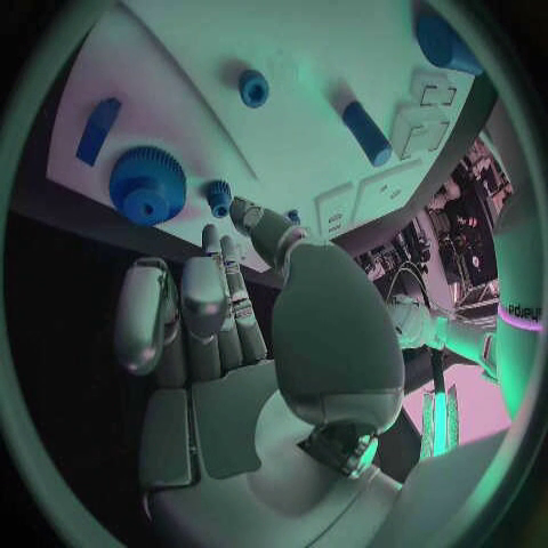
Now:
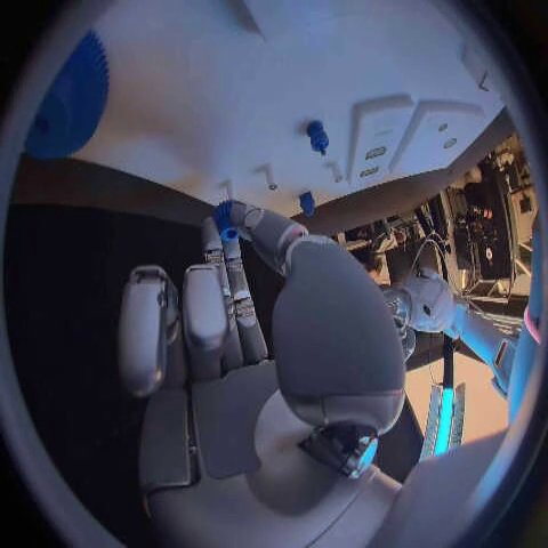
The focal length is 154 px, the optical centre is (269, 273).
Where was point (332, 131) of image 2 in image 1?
[303, 213]
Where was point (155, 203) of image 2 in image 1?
[187, 257]
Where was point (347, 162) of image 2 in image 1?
[317, 226]
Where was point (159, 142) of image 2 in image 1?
[203, 226]
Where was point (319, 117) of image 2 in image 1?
[294, 209]
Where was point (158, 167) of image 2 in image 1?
[198, 238]
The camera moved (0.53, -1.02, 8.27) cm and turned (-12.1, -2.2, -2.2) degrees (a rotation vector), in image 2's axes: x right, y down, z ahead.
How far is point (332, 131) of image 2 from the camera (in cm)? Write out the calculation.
In image 1: (303, 213)
Lens distortion: too large to triangulate
Estimated depth ≈ 10.2 cm
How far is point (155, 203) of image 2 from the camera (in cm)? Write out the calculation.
In image 1: (187, 257)
Lens distortion: too large to triangulate
Estimated depth ≈ 13.6 cm
